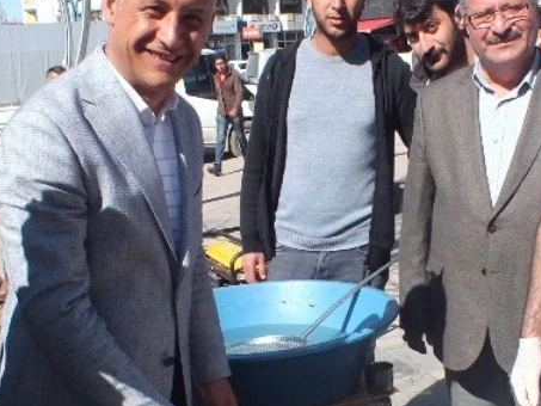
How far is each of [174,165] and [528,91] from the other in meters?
1.24

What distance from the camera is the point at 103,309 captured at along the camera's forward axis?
1.94 m

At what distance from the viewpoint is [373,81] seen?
11.5 ft

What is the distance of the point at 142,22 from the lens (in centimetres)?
194

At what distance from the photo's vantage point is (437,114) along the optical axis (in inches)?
112

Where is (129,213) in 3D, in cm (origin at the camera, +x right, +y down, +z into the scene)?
(-29, 2, 191)

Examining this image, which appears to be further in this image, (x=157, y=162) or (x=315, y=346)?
(x=315, y=346)

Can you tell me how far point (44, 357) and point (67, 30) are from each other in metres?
2.51

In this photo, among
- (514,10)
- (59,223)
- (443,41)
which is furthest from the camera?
(443,41)

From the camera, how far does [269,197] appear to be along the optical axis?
3.71 metres

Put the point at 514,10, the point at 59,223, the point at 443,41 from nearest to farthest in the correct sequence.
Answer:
1. the point at 59,223
2. the point at 514,10
3. the point at 443,41

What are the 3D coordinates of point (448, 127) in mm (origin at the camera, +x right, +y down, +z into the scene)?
(577, -244, 2813)

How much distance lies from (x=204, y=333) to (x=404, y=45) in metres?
2.27

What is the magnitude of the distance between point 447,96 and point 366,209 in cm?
80

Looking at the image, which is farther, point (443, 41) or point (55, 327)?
point (443, 41)

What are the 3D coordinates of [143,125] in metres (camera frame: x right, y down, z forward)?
(-0.28, -0.17, 2.00)

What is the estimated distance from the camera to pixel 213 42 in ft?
149

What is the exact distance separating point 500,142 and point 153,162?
49.1 inches

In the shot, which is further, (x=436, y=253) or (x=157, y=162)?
(x=436, y=253)

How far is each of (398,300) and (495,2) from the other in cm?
117

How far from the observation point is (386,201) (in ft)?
11.6

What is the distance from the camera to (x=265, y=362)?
2677mm

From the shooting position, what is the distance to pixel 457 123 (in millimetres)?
2788
